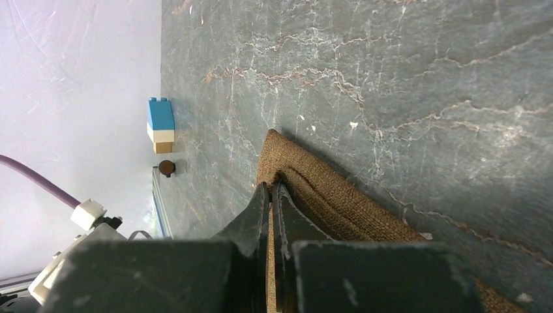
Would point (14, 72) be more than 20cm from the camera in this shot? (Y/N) Y
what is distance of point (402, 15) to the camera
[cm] Point (402, 15) sits 9.3cm from the camera.
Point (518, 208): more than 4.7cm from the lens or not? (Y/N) Y
